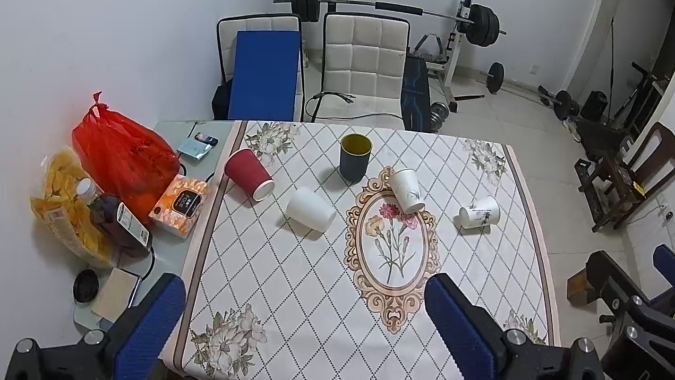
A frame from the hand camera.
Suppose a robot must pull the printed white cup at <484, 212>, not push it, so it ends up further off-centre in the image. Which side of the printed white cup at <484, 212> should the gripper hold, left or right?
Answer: right
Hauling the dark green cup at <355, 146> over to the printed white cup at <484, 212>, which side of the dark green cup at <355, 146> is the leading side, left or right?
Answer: right
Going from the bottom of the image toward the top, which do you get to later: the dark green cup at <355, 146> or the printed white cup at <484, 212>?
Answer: the dark green cup
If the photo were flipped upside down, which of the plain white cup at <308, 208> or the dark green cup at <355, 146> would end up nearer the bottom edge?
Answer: the dark green cup
